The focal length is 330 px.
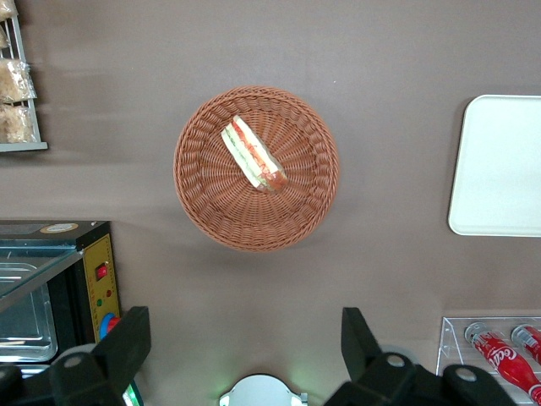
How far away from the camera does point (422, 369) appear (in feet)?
0.352

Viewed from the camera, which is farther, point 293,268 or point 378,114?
point 293,268

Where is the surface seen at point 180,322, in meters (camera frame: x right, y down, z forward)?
(-0.202, 0.252, 0.715)

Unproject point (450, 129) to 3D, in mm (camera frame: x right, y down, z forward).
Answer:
(331, -144, 606)

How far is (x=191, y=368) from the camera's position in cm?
74.2

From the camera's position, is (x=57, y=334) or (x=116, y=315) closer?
(x=57, y=334)

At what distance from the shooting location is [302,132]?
0.599 metres

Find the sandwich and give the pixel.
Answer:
(254, 154)

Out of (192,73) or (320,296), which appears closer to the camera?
(192,73)

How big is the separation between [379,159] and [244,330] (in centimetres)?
45.5

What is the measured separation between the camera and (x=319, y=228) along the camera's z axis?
0.656 metres

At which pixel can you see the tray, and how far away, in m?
(500, 170), 0.618 m

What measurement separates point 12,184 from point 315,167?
59.9 centimetres

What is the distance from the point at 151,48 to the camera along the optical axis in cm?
58.3

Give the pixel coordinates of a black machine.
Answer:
(58, 279)

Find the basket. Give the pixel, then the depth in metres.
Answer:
(203, 204), 0.624 metres

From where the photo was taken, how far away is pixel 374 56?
578mm

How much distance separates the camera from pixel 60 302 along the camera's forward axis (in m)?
0.551

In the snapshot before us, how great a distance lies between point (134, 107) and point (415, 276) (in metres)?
0.646

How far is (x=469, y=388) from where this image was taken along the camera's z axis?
3.53 inches

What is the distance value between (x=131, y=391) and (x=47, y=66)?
68.4 centimetres
